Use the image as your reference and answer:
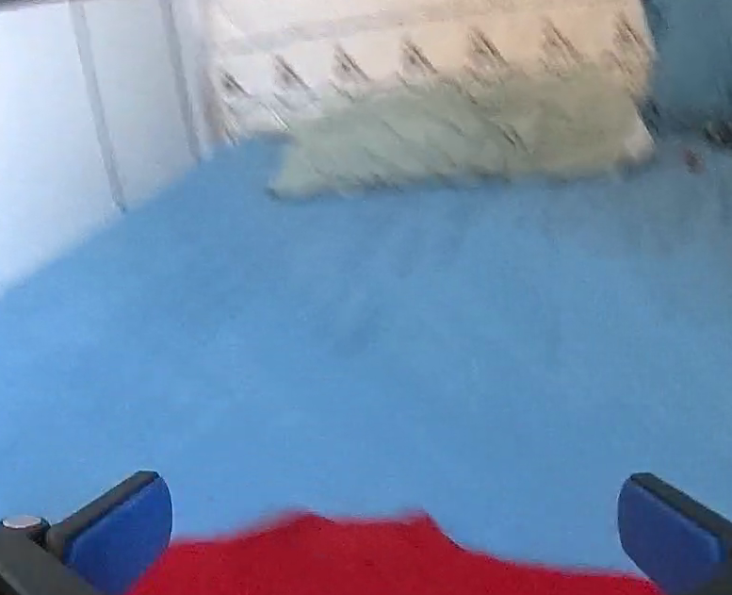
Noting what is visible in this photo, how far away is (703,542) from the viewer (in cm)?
9.0

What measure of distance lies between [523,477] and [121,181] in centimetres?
150.2

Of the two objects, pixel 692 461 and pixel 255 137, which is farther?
pixel 255 137

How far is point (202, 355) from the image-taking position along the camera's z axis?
65.0 cm

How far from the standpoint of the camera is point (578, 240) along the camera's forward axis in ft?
2.388

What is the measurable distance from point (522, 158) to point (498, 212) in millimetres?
220

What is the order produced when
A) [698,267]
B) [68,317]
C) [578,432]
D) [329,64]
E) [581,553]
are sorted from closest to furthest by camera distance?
[581,553] → [578,432] → [698,267] → [68,317] → [329,64]

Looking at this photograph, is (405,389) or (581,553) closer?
(581,553)

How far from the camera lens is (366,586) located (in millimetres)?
359

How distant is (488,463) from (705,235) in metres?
0.412

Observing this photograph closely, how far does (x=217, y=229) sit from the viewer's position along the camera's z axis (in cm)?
98.1

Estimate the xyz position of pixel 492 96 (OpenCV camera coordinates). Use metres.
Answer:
(0.202, -0.327, 1.096)

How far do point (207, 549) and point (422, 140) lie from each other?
0.819 meters

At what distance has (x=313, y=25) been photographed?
4.717 feet

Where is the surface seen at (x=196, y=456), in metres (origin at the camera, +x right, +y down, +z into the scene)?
(-0.127, 0.117, 0.503)

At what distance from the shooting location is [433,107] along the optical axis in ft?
3.639

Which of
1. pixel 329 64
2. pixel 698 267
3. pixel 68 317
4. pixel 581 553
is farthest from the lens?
pixel 329 64

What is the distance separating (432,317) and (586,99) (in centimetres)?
71.4

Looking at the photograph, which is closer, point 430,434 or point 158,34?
point 430,434

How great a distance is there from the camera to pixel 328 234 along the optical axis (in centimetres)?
88.5

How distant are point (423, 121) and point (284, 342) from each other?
1.924 ft

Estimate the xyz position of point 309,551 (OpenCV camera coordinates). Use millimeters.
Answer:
(-34, 148, 393)

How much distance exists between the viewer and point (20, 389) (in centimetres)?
64.2
